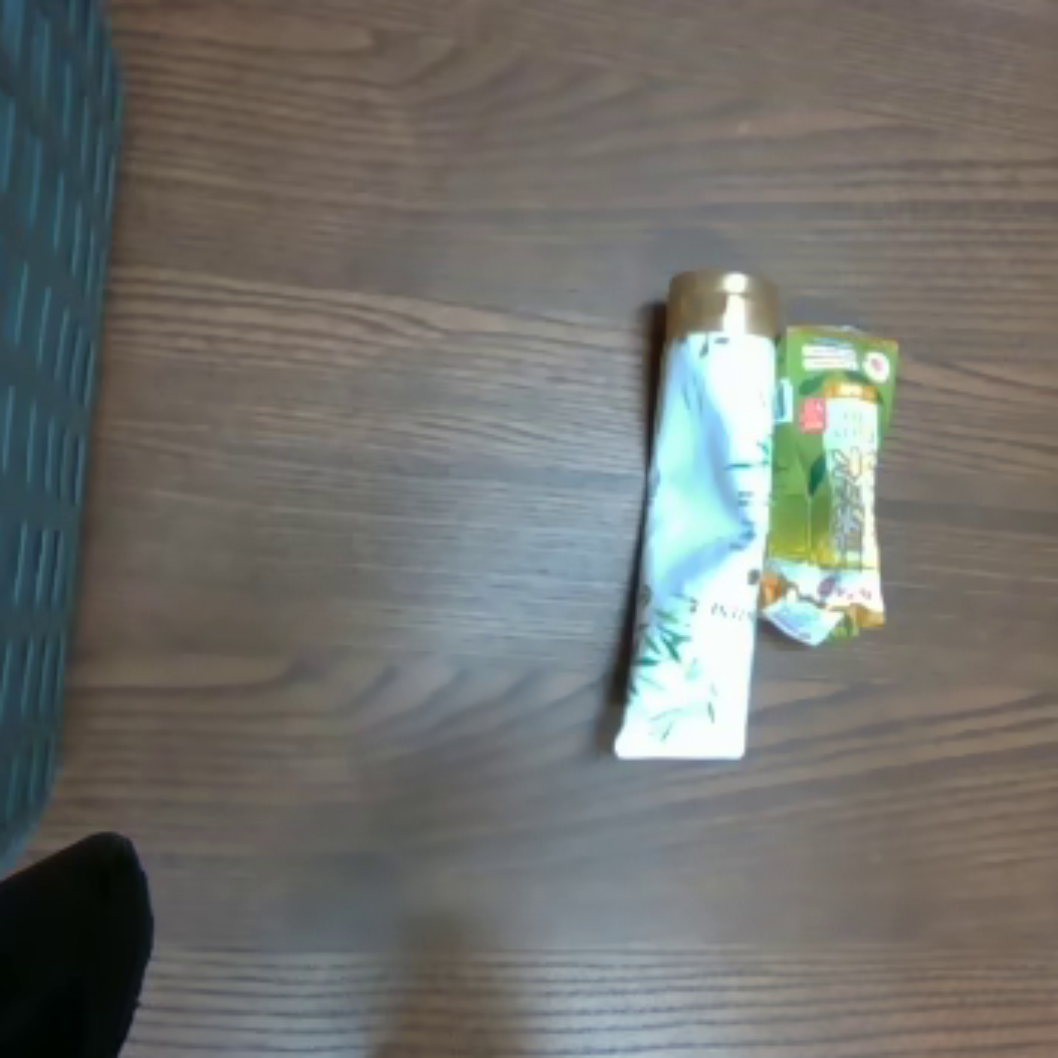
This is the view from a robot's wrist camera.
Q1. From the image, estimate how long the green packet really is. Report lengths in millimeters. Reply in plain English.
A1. 139 mm end to end.

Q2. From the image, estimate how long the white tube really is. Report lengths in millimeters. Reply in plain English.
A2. 210 mm end to end.

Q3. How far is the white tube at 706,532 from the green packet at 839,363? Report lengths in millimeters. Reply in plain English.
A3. approx 96 mm

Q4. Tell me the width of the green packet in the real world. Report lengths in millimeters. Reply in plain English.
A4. About 42 mm, judging by the image.

